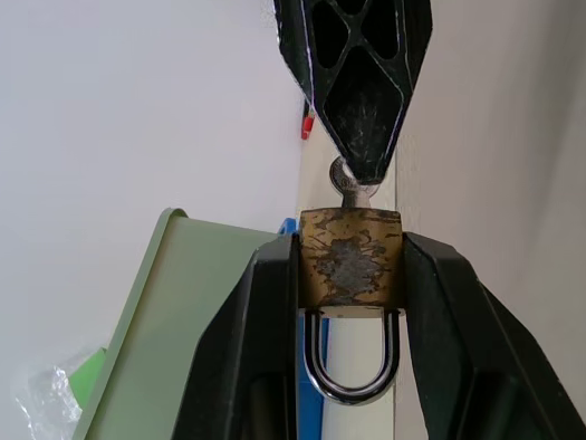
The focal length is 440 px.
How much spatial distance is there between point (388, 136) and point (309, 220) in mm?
24

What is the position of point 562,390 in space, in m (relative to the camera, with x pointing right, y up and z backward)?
(0.037, -0.024, -0.058)

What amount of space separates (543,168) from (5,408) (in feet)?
2.323

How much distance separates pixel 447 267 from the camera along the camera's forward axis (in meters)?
0.075

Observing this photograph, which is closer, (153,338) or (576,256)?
(576,256)

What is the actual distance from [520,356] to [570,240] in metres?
0.125

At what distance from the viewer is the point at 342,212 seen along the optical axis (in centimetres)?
9.3

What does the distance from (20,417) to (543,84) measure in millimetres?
712

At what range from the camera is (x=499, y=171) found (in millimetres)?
217

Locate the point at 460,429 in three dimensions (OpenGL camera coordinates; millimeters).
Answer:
(25, -31, -63)

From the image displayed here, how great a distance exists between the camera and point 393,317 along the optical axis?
3.63 inches

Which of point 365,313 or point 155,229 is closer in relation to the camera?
point 365,313

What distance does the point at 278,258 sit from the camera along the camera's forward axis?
81 mm

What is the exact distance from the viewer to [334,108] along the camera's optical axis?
0.084 meters

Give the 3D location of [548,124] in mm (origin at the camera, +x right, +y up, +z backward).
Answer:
(112, 42, -188)

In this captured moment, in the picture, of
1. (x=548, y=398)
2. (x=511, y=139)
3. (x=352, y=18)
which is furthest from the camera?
(x=511, y=139)

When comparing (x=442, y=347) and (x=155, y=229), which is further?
(x=155, y=229)

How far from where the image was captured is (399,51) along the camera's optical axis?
0.083m

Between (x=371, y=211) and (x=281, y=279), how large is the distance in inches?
1.16

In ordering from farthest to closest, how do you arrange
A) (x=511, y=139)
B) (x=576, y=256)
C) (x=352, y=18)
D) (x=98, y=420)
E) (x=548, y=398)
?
(x=98, y=420) > (x=511, y=139) > (x=576, y=256) > (x=352, y=18) > (x=548, y=398)

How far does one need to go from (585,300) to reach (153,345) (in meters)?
0.407

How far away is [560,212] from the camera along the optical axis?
0.171m

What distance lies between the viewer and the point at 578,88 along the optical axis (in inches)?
6.85
